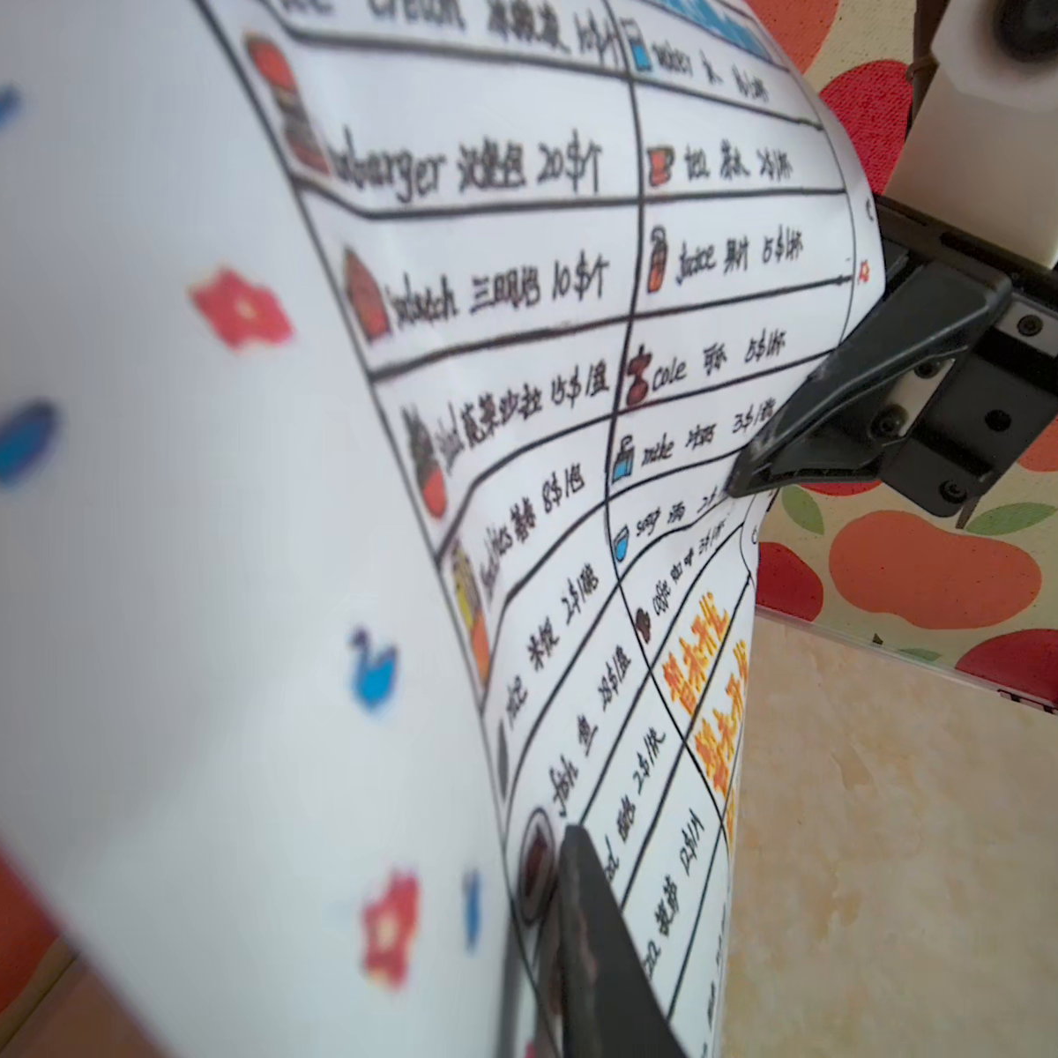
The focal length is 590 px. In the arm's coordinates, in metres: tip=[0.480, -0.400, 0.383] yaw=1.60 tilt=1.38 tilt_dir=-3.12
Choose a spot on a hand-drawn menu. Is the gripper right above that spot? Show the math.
Hand-drawn menu: pixel (603, 255)
Spot straight below the gripper: (536, 853)
Error right in the image ~ 0.006 m
Error up in the image ~ 0.048 m
Image right, in the arm's axes = (cos(yaw), sin(yaw)) = (cos(1.60), sin(1.60)) = (-0.029, 1.000)
Image up, in the arm's axes = (-sin(yaw), cos(yaw)) = (-1.000, -0.029)
Move = error right * image right + error up * image up = 0.006 * (-0.029, 1.000) + 0.048 * (-1.000, -0.029) = (-0.048, 0.005) m
Goal = tip + move = (0.480, -0.400) + (-0.048, 0.005) = (0.432, -0.395) m
Length of the move = sqrt((-0.048)**2 + 0.005**2) = 0.048 m
Lined up (within 0.02 m)? 0.048 >= 0.02, so no
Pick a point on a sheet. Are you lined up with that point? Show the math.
Sheet: pixel (345, 262)
Spot straight below the gripper: (536, 853)
Error right in the image ~ -0.022 m
Error up in the image ~ 0.014 m
Image right, in the arm's axes = (cos(yaw), sin(yaw)) = (cos(1.60), sin(1.60)) = (-0.029, 1.000)
Image up, in the arm's axes = (-sin(yaw), cos(yaw)) = (-1.000, -0.029)
Move = error right * image right + error up * image up = -0.022 * (-0.029, 1.000) + 0.014 * (-1.000, -0.029) = (-0.013, -0.022) m
Goal = tip + move = (0.480, -0.400) + (-0.013, -0.022) = (0.467, -0.422) m
Length of the move = sqrt((-0.013)**2 + (-0.022)**2) = 0.026 m
Lined up (within 0.02 m)? 0.026 >= 0.02, so no
